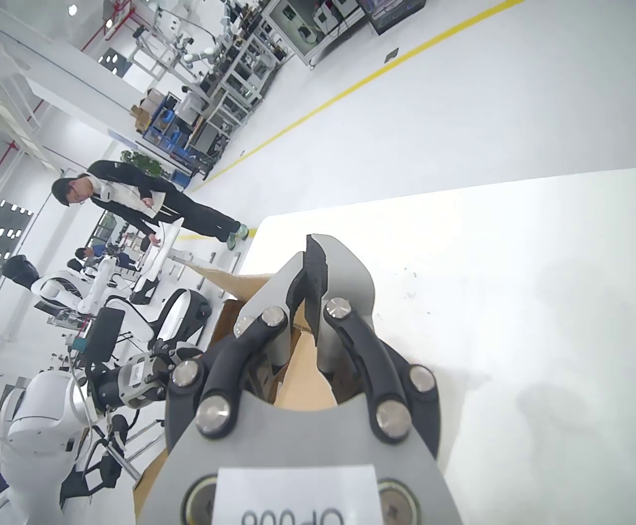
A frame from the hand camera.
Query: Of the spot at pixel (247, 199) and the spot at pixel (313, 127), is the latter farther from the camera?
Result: No.
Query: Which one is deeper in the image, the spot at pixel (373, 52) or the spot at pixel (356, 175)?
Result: spot at pixel (373, 52)
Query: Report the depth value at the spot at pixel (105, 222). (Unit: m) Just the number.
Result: 5.91
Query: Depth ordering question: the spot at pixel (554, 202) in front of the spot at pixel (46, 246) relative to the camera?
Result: Yes.
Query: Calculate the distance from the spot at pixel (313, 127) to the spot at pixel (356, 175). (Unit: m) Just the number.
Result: 1.12
